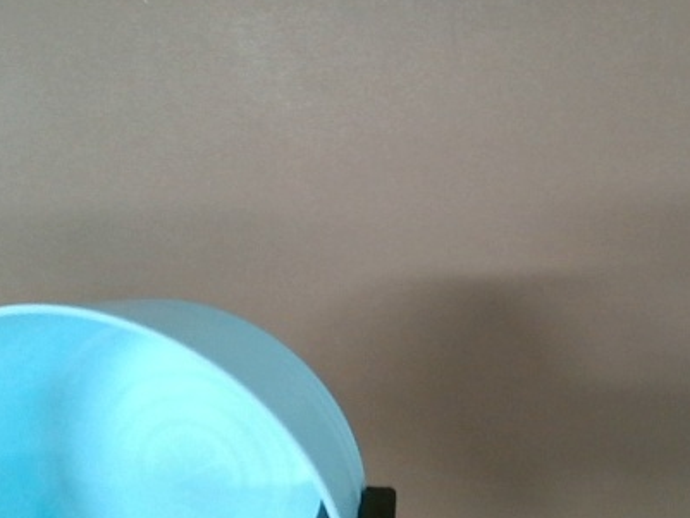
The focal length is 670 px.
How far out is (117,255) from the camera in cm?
33.5

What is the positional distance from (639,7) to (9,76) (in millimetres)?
285

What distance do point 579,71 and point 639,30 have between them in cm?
2.5

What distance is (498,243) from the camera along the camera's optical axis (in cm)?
27.1

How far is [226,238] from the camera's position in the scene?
313 millimetres

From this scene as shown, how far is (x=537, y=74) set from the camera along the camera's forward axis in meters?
0.25

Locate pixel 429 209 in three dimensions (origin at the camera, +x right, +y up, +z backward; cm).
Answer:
(3.6, 2.1, -27.8)

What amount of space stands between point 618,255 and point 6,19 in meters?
0.30

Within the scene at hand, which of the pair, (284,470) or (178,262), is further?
(178,262)

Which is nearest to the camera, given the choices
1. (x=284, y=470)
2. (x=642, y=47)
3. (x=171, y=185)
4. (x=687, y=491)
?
(x=284, y=470)

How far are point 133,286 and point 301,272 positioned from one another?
9.0 centimetres

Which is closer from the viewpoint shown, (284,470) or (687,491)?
(284,470)

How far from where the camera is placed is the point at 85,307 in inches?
5.37

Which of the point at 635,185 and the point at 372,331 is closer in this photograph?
the point at 635,185

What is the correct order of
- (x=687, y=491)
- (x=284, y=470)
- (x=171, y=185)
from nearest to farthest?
(x=284, y=470) → (x=687, y=491) → (x=171, y=185)

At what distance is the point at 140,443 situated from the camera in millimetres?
180

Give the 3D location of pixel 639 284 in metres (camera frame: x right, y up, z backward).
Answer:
(0.117, -0.010, -0.255)

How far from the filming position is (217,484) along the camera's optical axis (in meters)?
0.18

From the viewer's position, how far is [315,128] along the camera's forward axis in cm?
28.9

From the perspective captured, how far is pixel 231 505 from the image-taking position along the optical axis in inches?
6.99

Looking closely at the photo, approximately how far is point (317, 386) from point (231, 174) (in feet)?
0.57

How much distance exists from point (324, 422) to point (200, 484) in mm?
56

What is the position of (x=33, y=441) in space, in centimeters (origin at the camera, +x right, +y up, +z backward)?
(-8.1, -4.8, -17.9)
